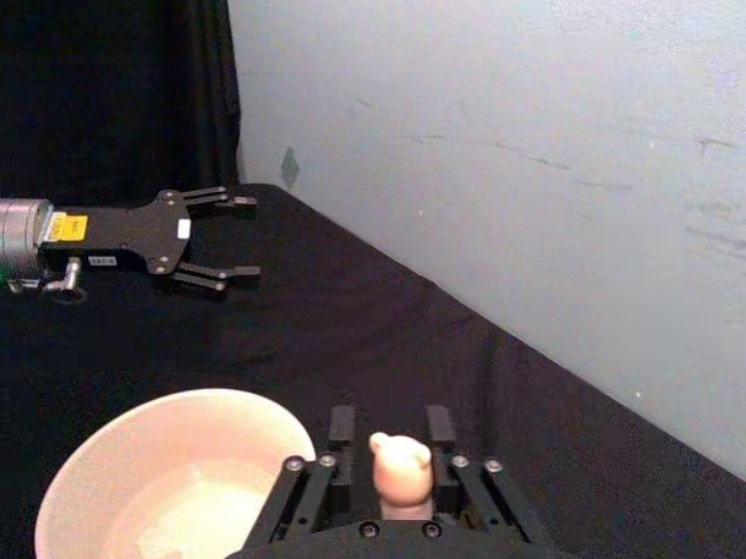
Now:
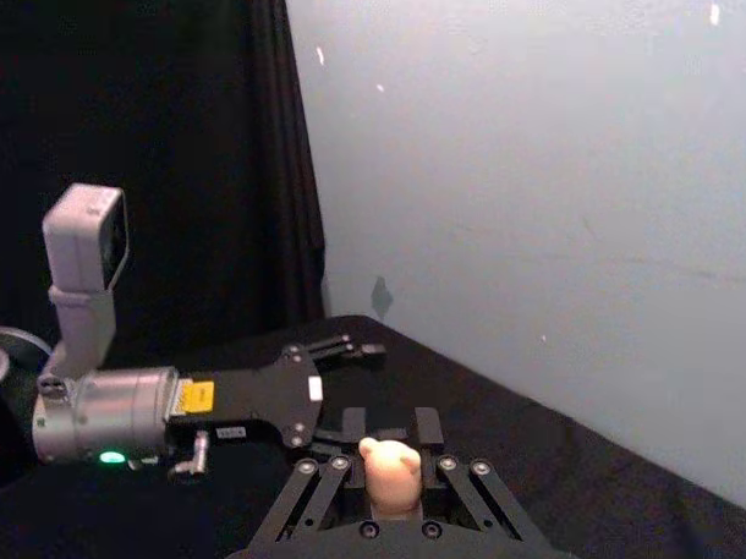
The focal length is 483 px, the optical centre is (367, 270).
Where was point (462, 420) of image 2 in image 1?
[341, 279]
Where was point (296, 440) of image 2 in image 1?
[160, 269]
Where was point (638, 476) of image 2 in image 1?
[470, 327]
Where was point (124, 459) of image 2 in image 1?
[0, 277]
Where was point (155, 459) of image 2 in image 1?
[36, 283]
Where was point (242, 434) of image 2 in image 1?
[113, 263]
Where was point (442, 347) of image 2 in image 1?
[339, 218]
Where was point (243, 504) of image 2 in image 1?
[131, 335]
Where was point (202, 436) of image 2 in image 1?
[74, 261]
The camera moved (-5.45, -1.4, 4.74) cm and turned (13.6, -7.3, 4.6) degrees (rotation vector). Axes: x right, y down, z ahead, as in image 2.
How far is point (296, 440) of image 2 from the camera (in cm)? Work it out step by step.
In image 1: (160, 269)
Lens distortion: small
With the camera's turn undone = (160, 269) rotated by (-13.6, 7.3, -4.6) degrees = (230, 397)
Shift in x = 230 - 296 = -66 px
Pixels from centre = 230 - 367 = -137 px
Depth = (focal length × move right - pixels from centre × move ahead) / shift = (483 × (-5.45) - (-137) × 4.74) / (-66) = (-2632.35 - (-649.38)) / (-66) = -1982.97 / (-66) = 30.0 cm
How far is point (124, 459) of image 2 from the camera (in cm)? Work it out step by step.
In image 1: (0, 277)
Lens distortion: small
With the camera's turn undone = (0, 277) rotated by (-13.6, 7.3, -4.6) degrees = (84, 415)
Shift in y = 415 - 459 = -44 px
Pixels from centre = 415 - 270 = 145 px
Depth = (focal length × move down - pixels from centre × move ahead) / shift = (483 × (-1.4) - 145 × 4.74) / (-44) = (-676.2 - 687.3) / (-44) = -1363.5 / (-44) = 31.0 cm
